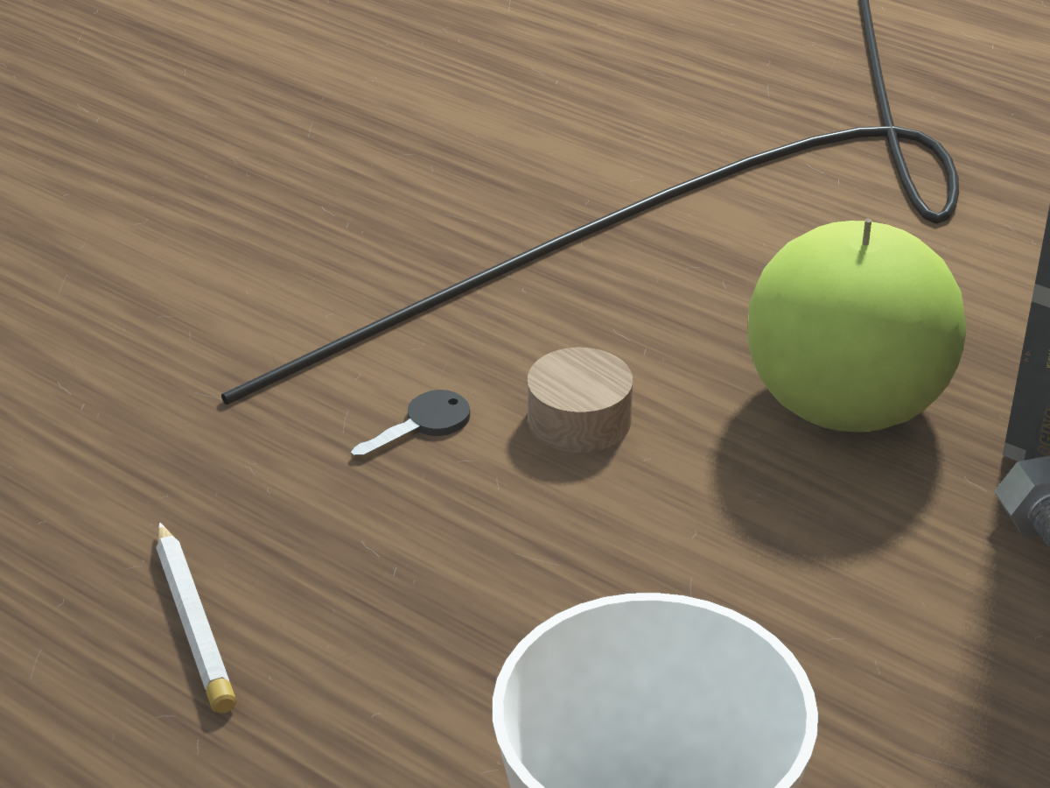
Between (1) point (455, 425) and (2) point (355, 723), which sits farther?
(1) point (455, 425)

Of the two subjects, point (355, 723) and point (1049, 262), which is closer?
point (355, 723)

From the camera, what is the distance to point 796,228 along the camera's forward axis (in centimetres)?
86.0

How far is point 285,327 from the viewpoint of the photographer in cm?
80.4

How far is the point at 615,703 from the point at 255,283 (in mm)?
323

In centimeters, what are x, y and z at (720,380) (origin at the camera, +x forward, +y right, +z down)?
(77.3, 7.9, -0.5)

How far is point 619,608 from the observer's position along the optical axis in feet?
1.84

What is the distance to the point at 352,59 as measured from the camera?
98.6 centimetres

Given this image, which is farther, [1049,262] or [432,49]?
[432,49]

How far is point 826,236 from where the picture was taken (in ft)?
2.37

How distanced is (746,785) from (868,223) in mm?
233

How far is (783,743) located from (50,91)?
0.58 meters

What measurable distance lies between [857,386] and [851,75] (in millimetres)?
311

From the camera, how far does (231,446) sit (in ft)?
2.44

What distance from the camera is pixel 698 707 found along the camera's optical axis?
0.57 meters

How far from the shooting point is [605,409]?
28.68 inches

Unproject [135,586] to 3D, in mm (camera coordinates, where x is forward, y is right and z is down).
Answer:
(683, -138, 68)
